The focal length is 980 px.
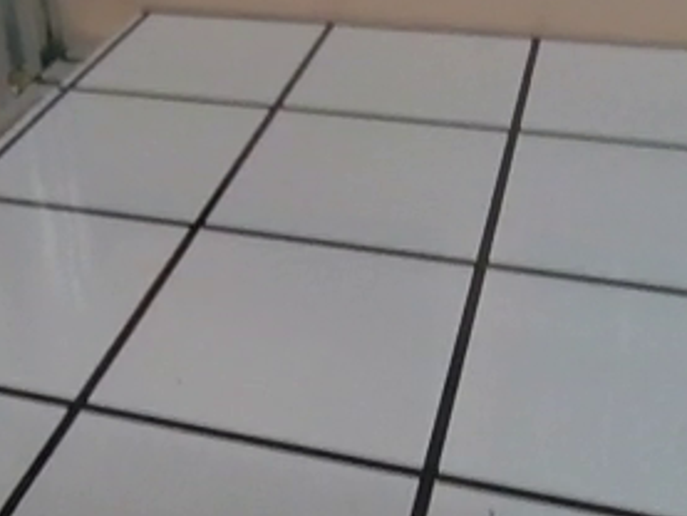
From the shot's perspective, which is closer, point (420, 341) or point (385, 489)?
point (385, 489)

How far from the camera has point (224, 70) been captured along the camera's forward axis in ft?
1.532

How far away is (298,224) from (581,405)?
4.84 inches

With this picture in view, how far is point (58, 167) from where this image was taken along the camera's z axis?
38.8cm

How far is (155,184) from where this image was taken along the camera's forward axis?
1.235 ft

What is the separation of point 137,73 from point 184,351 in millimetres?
214

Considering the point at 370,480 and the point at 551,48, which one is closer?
the point at 370,480

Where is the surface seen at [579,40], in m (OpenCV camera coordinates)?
(0.108, -0.100, 0.495)

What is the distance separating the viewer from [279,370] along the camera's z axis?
0.935 feet

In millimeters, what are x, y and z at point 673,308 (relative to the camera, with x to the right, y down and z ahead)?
(99, 16, 314)

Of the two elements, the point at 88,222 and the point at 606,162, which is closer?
the point at 88,222

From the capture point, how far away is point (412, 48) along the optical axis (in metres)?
0.487

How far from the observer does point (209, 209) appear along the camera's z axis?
1.197 ft

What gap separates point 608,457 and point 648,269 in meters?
0.092

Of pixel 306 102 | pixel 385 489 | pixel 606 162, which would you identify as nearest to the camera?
pixel 385 489

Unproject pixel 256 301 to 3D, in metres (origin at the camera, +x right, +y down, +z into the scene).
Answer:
(-0.028, 0.014, 0.314)

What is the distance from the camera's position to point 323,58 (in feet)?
1.565

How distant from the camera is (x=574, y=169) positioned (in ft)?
1.275

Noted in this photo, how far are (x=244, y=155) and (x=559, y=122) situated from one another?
12.8 centimetres

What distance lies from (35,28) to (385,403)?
1.162ft

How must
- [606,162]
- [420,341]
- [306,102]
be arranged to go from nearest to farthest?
[420,341] → [606,162] → [306,102]

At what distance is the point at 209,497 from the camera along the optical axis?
0.793 feet

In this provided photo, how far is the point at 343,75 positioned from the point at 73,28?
0.588 feet
